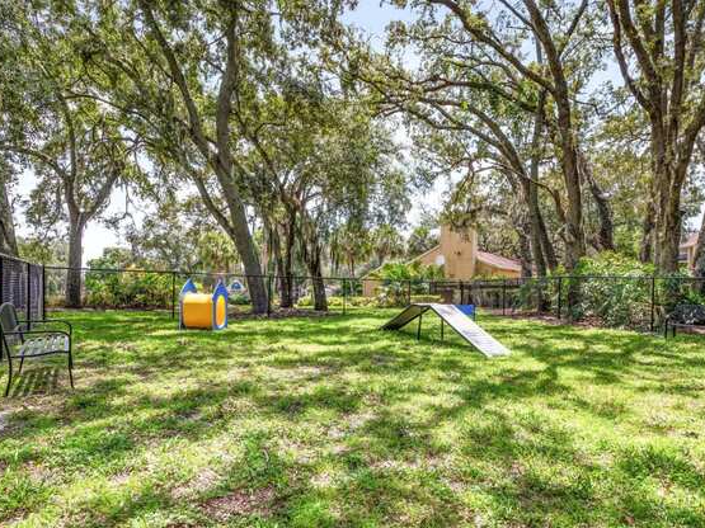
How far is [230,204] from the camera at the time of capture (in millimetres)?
13324

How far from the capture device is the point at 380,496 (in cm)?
253

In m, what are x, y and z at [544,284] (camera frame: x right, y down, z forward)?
(6.70, 0.73, 14.68)

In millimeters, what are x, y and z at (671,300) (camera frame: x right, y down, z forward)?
(7658, 868, 10057)

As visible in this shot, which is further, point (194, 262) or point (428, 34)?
point (194, 262)

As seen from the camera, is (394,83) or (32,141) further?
(394,83)

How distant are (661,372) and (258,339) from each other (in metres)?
6.87

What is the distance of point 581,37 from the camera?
13700 millimetres

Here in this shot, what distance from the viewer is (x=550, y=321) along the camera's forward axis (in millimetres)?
12577

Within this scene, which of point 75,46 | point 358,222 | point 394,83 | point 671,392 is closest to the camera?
point 671,392

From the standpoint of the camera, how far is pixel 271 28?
12.3 metres

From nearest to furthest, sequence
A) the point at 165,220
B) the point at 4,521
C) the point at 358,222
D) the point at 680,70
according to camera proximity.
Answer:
the point at 4,521 → the point at 680,70 → the point at 358,222 → the point at 165,220

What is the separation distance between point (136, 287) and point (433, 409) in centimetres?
1434

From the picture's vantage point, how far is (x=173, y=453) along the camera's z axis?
3112 millimetres

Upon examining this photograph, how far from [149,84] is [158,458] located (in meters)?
13.0

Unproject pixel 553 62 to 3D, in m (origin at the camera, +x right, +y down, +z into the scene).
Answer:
(5.58, -5.60, 11.68)

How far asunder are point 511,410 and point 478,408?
0.32 m

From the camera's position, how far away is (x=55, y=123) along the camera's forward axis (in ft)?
44.2

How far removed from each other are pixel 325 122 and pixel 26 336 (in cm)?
973

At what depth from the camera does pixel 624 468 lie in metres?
2.93

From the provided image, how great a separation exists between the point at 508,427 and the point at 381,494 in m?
1.67

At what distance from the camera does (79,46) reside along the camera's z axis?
11.5 meters

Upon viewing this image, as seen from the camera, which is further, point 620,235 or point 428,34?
point 620,235
